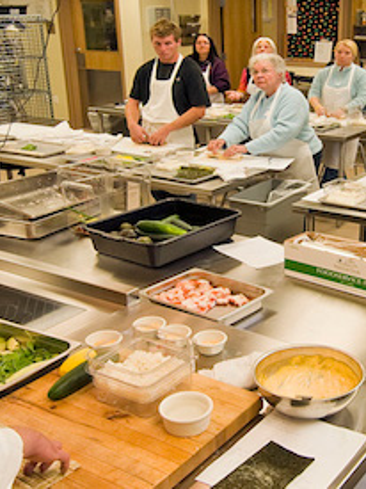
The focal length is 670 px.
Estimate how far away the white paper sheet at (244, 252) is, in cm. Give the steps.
Opposite edges: (218, 252), (283, 246)
Real size ≈ 23.4 cm
Size in pixels = √((283 − 218)² + (252 − 246)²) = 65 px
Depth = focal length × real size ÷ size in pixels = 670 × 23.4 ÷ 65 = 241.2 cm
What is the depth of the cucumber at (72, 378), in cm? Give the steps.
Opposite edges: (47, 397), (89, 370)
Real size ≈ 10.4 cm
Size in pixels = √((89 − 47)² + (397 − 370)²) = 50 px
Depth = focal length × real size ÷ size in pixels = 670 × 10.4 ÷ 50 = 139.4 cm
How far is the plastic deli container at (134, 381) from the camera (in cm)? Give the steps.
Opposite edges: (88, 371), (194, 371)
Real size ≈ 21.9 cm
Size in pixels = 194 − 88 = 106 px
Depth = focal length × real size ÷ size in pixels = 670 × 21.9 ÷ 106 = 138.4 cm
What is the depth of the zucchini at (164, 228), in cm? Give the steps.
Opposite edges: (135, 224), (188, 231)
Real size ≈ 18.2 cm
Size in pixels = √((188 − 135)² + (231 − 224)²) = 53 px
Depth = focal length × real size ÷ size in pixels = 670 × 18.2 ÷ 53 = 230.1 cm
